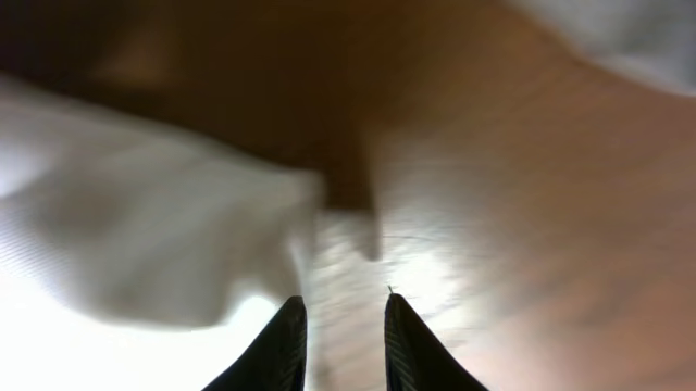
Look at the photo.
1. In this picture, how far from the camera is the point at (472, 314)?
11.7cm.
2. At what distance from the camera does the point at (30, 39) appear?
8.3cm.
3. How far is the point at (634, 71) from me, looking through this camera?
8.5cm.
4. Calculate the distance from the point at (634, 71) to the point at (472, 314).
8.2cm.
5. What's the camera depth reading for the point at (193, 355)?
12.5cm.
